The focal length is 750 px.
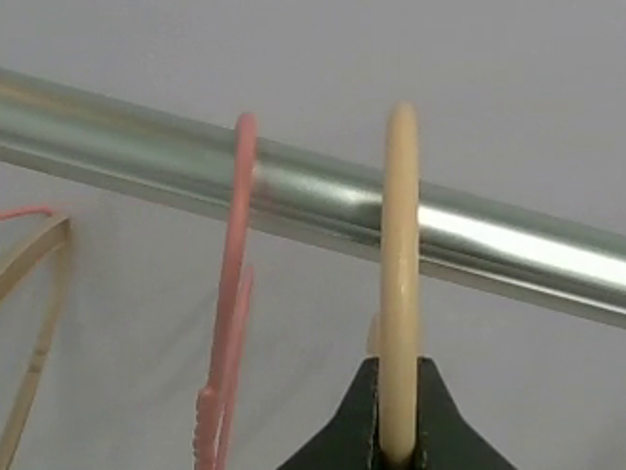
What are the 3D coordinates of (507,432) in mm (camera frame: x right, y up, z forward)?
(130, -133, 481)

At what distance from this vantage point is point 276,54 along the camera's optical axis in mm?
374

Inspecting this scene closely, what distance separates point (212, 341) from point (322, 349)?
0.07 meters

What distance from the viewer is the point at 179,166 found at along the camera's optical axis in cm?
15.4

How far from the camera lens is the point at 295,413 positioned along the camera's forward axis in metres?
0.50

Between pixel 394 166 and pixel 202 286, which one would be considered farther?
pixel 202 286

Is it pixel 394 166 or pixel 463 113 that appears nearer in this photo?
pixel 394 166

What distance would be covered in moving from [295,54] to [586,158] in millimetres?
156

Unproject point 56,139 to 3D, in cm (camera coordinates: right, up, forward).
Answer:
(-5.1, 1.9, 15.8)

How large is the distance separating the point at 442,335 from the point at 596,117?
0.16 meters

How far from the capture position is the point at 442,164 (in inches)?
15.28

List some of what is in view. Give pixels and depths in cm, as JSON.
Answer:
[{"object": "rail", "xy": [611, 273], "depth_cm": 14.1}]

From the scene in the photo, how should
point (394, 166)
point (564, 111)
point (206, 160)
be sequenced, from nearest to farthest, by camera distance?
point (394, 166) → point (206, 160) → point (564, 111)

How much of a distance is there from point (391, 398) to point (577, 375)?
0.38m

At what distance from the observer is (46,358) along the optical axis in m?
0.50

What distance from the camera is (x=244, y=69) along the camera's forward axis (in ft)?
1.25

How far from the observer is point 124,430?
0.53 metres

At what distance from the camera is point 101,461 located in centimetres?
54.7
